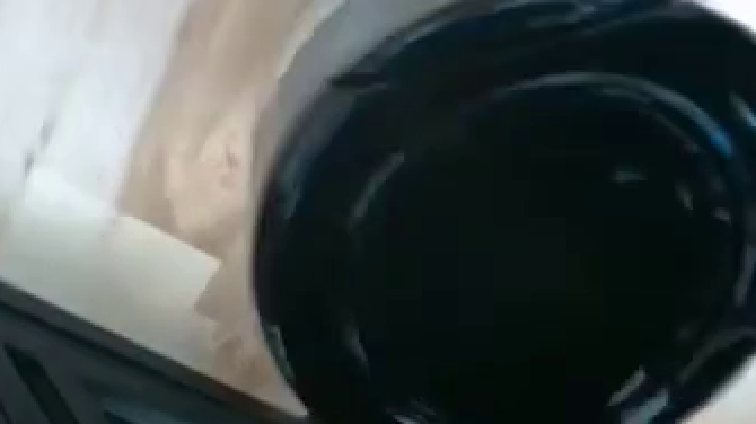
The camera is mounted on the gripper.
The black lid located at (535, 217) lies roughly 2.1 in from the fingertips.
